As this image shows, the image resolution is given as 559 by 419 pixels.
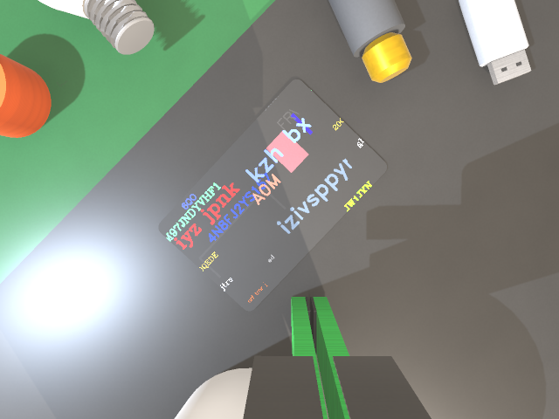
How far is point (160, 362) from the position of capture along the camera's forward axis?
150 millimetres

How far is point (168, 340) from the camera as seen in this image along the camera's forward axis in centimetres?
15.0

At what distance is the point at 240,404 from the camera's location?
117 mm

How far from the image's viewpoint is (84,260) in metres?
0.15

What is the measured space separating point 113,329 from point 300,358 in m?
0.10

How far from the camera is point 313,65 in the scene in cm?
14.4

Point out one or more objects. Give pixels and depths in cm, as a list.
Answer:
- card (272, 195): 14.6 cm
- plug (374, 35): 12.4 cm

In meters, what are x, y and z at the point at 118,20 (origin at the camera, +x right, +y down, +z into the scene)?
(-0.054, -0.063, 0.117)

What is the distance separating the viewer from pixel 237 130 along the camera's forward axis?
0.14 m

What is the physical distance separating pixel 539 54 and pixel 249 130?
0.408ft

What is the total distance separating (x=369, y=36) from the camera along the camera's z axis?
0.410 ft

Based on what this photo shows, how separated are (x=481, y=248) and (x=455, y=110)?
60 millimetres

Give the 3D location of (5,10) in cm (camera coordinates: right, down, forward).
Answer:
(-11.1, -8.1, 14.2)

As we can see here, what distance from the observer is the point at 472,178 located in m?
0.15
